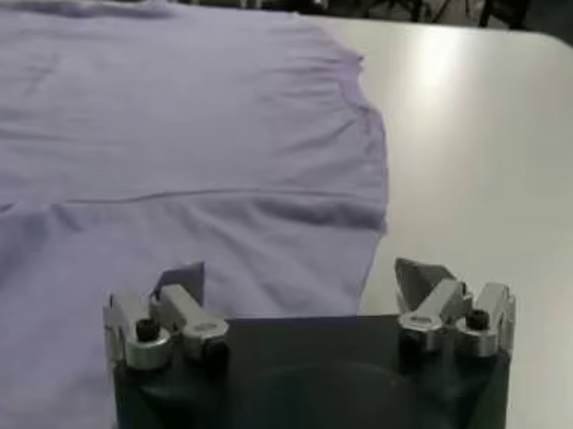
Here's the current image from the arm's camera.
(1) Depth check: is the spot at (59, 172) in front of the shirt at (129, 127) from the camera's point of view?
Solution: yep
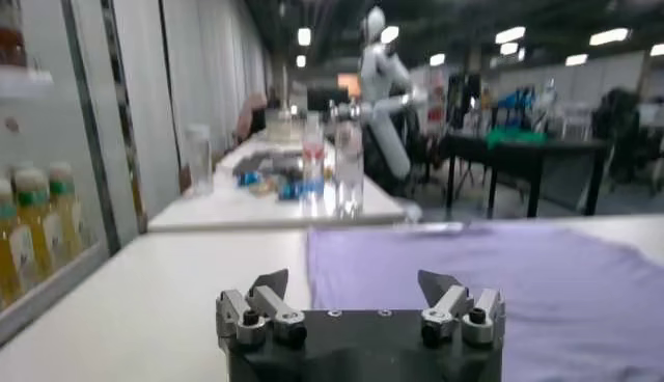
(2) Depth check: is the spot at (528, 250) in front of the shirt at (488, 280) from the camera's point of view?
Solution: nope
